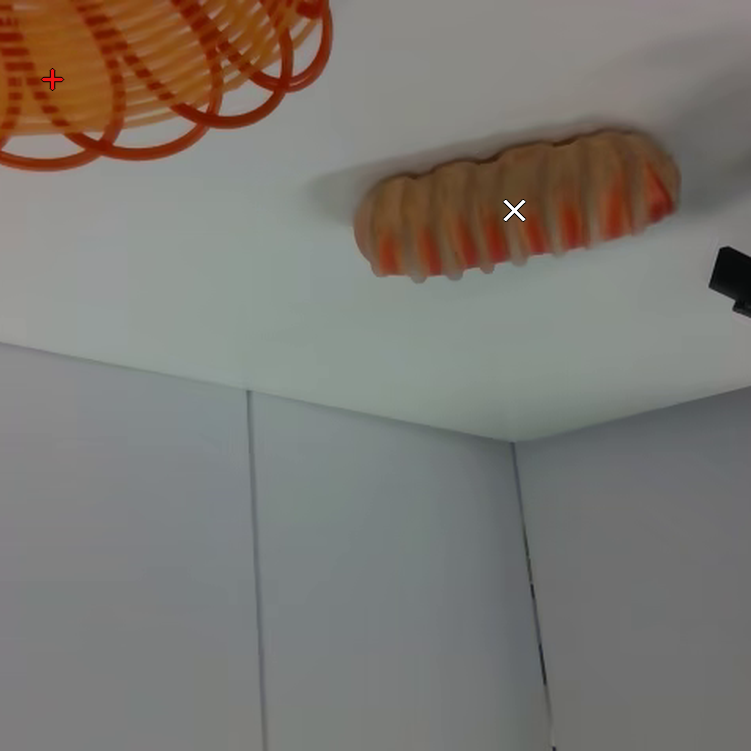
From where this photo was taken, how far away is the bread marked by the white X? ~41.6 cm
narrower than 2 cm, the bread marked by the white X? No
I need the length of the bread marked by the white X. ~14.7 cm
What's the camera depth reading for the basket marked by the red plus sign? ~29.0 cm
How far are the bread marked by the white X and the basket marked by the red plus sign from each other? ~19.8 cm
